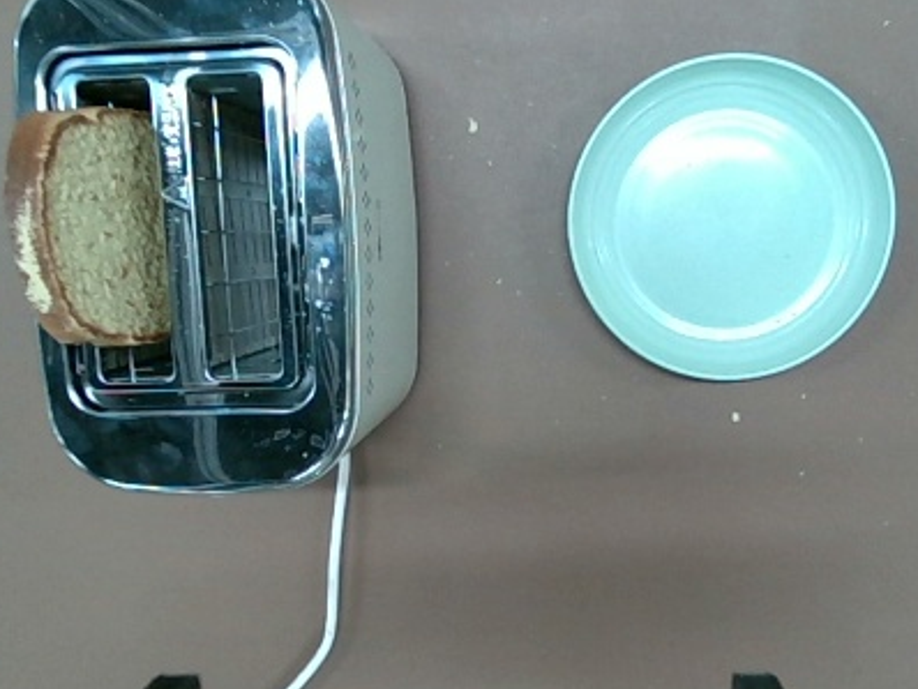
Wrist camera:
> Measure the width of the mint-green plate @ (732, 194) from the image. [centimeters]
19.8 cm.
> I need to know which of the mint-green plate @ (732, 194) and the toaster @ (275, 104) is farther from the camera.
The mint-green plate.
